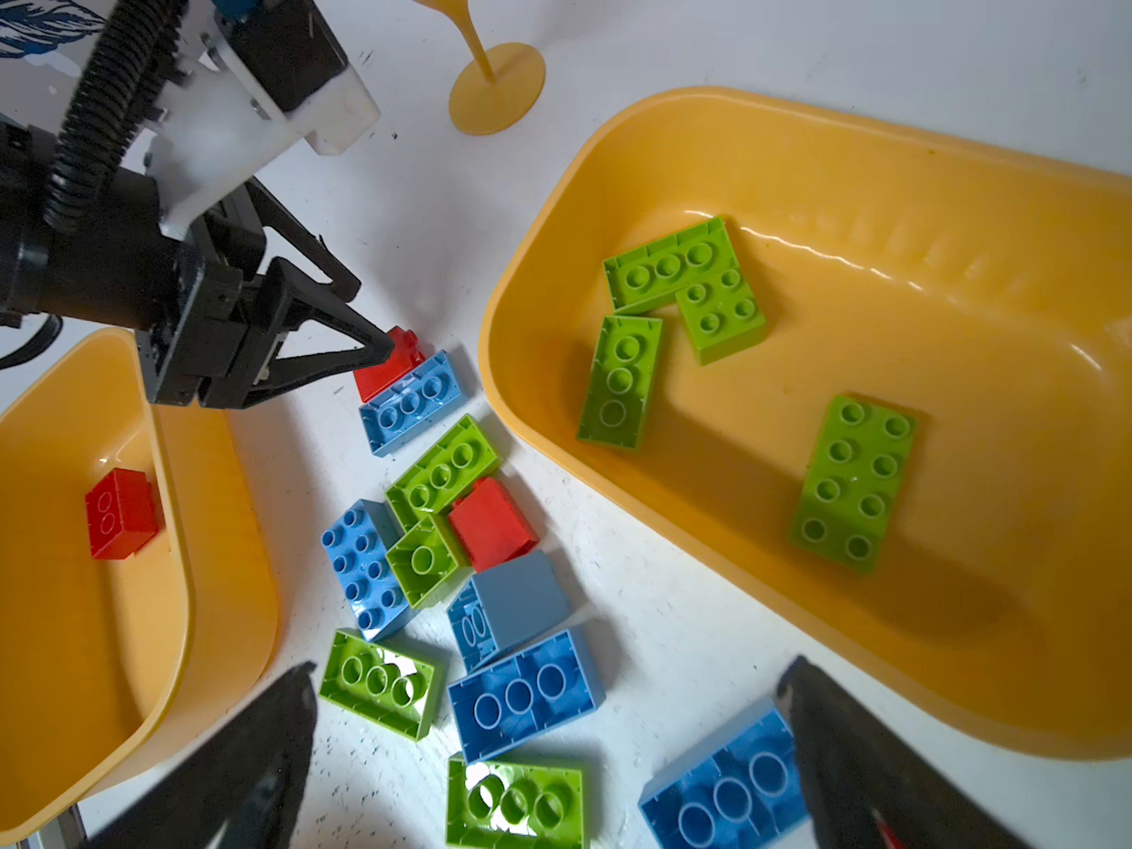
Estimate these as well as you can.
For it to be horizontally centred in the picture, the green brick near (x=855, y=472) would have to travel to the left.
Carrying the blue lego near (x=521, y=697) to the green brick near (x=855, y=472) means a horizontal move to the right in the frame.
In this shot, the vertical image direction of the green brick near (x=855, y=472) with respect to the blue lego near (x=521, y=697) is up.
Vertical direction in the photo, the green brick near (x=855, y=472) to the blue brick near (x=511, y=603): down.
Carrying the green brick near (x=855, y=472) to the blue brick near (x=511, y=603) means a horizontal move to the left in the frame.
